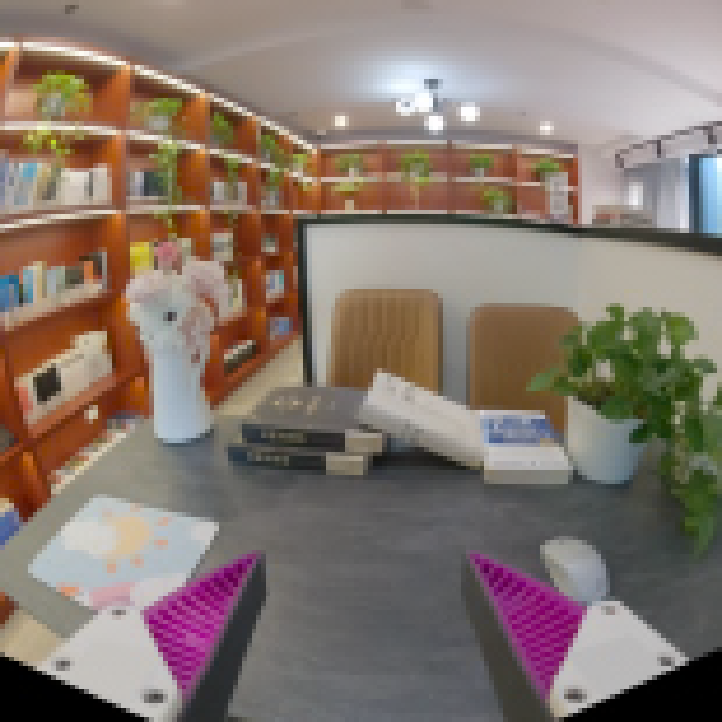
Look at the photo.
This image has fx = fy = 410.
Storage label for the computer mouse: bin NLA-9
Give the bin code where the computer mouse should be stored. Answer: The computer mouse should go in bin NLA-9.
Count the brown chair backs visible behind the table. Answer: Two.
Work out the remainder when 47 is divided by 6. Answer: The remainder when 47 is divided by 6 is 5.
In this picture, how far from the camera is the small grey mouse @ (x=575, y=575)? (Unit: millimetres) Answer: About 345 millimetres.
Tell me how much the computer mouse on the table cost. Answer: Can't tell from the photo.
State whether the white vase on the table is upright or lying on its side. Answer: Upright.
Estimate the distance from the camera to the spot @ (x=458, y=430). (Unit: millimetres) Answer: About 636 millimetres.
